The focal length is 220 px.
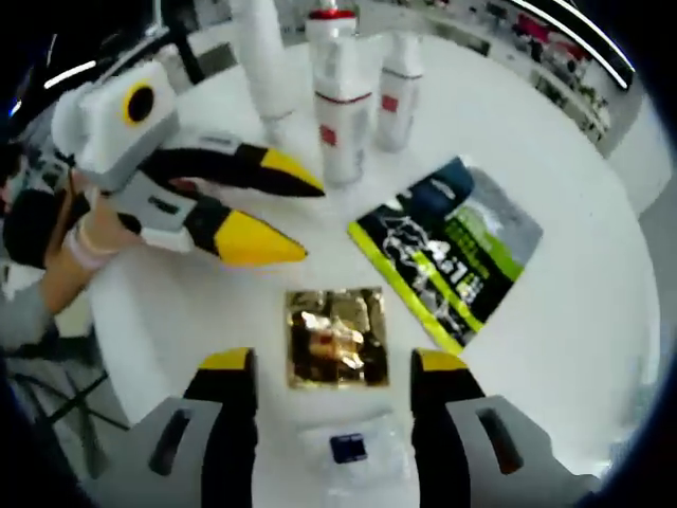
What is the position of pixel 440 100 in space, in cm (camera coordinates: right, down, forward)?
(15.2, -22.4, 24.3)

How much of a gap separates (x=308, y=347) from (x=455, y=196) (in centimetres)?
16.6

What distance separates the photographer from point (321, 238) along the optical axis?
16.2 centimetres

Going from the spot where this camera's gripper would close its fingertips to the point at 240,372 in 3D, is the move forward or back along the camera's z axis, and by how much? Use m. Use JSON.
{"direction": "back", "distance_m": 0.049}

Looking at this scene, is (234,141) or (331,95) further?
(234,141)

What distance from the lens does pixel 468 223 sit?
0.520ft

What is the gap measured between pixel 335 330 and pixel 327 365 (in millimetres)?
23

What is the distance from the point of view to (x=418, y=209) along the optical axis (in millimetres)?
167

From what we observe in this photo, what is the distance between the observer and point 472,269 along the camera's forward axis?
0.145 m

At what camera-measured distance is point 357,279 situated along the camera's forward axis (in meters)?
0.150

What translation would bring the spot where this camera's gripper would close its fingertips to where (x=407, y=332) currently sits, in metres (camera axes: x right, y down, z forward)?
(0.036, -0.004, 0.008)

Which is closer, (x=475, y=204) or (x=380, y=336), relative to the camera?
(x=380, y=336)

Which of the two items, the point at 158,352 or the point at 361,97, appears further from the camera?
the point at 158,352

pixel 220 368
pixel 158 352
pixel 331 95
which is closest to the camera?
pixel 220 368

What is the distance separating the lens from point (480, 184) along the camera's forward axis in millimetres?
176

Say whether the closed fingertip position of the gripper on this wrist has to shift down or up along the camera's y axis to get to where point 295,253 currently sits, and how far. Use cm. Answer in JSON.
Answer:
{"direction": "up", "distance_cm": 5.6}

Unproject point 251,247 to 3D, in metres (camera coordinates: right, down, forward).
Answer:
(-0.043, -0.004, 0.109)

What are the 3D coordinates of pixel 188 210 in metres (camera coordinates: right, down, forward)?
(-0.080, -0.024, 0.102)

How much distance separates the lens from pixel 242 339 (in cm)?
13.6

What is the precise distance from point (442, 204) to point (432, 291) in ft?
0.243

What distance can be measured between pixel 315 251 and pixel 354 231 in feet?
0.104

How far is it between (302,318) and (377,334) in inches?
1.95

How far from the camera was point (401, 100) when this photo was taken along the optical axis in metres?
0.141

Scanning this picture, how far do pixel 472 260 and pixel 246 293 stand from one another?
0.166 m

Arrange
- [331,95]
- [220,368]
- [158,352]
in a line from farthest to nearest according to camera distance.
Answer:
[158,352] > [331,95] > [220,368]

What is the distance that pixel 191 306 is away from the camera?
0.144 meters

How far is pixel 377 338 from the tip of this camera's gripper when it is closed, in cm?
1.7
